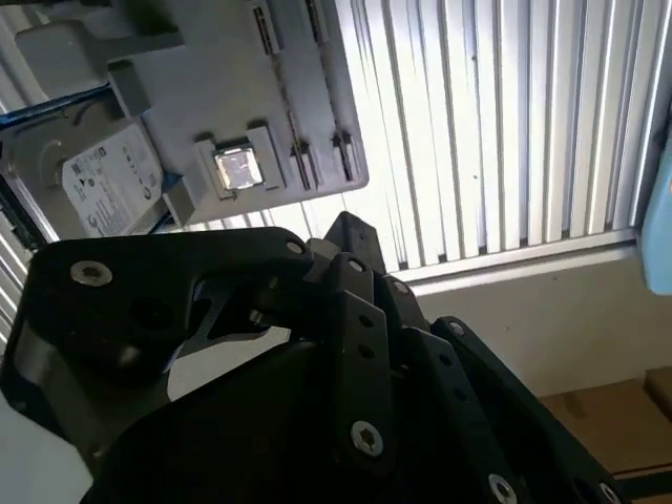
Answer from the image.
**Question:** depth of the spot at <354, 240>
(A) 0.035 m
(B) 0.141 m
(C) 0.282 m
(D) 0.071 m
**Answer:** B

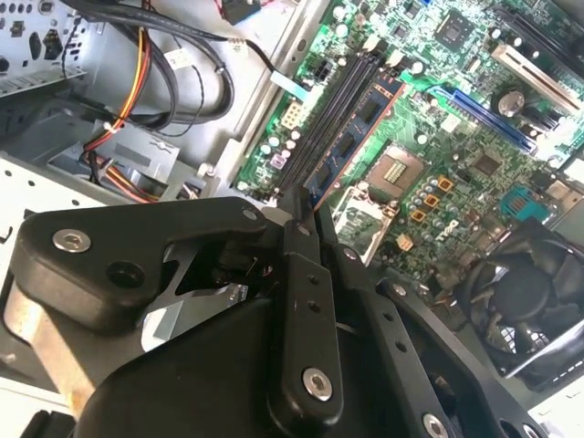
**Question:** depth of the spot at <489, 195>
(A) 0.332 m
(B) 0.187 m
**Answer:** A

